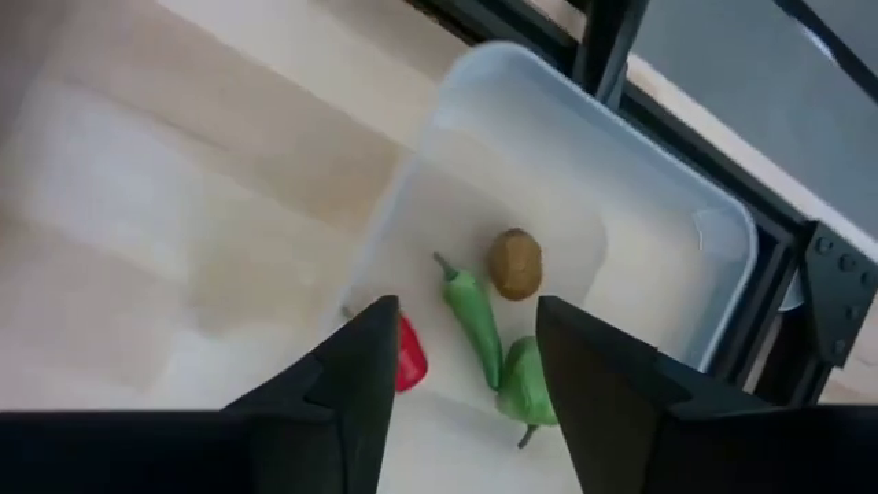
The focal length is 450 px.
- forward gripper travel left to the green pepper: 5.8 centimetres
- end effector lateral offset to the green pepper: right: 2.6 centimetres
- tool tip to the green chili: 7.8 centimetres
